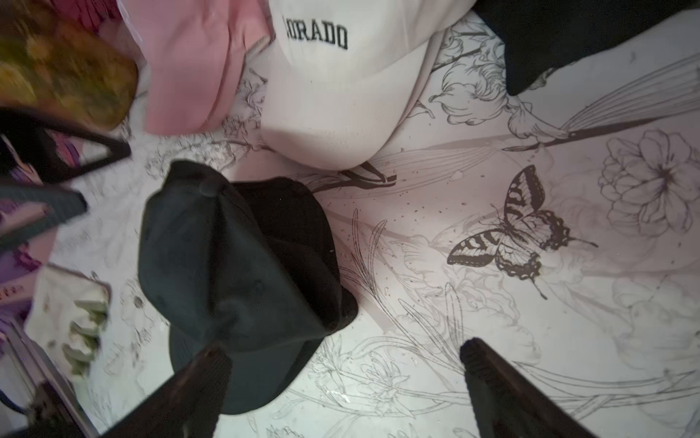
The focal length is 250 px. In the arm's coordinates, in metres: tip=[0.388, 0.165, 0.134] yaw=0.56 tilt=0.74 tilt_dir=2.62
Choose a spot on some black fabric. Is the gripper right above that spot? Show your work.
Black fabric: pixel (550, 32)
Spot straight below the gripper: (403, 304)
Gap right in the picture ≈ 0.107 m
Gap up in the picture ≈ 0.167 m
Picture right, in the arm's axes = (cos(yaw), sin(yaw)) = (cos(0.56), sin(0.56)) = (0.847, 0.531)
Picture up, in the arm's axes = (-sin(yaw), cos(yaw)) = (-0.531, 0.847)
Move = gap right * picture right + gap up * picture up = 0.107 * (0.847, 0.531) + 0.167 * (-0.531, 0.847) = (0.002, 0.198) m
Target = tip + move = (0.388, 0.165) + (0.002, 0.198) = (0.390, 0.363) m
Distance to move = sqrt(0.002^2 + 0.198^2) = 0.198 m
Lined up (within 0.02 m)? 0.198 >= 0.02, so no
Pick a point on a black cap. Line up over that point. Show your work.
Black cap: pixel (239, 274)
Spot straight below the gripper: (403, 304)
Gap right in the picture ≈ -0.078 m
Gap up in the picture ≈ 0.026 m
Picture right, in the arm's axes = (cos(yaw), sin(yaw)) = (cos(0.56), sin(0.56)) = (0.847, 0.531)
Picture up, in the arm's axes = (-sin(yaw), cos(yaw)) = (-0.531, 0.847)
Move = gap right * picture right + gap up * picture up = -0.078 * (0.847, 0.531) + 0.026 * (-0.531, 0.847) = (-0.080, -0.019) m
Target = tip + move = (0.388, 0.165) + (-0.080, -0.019) = (0.308, 0.146) m
Distance to move = sqrt((-0.080)^2 + (-0.019)^2) = 0.082 m
Lined up before moving (within 0.02 m)? 0.082 >= 0.02, so no
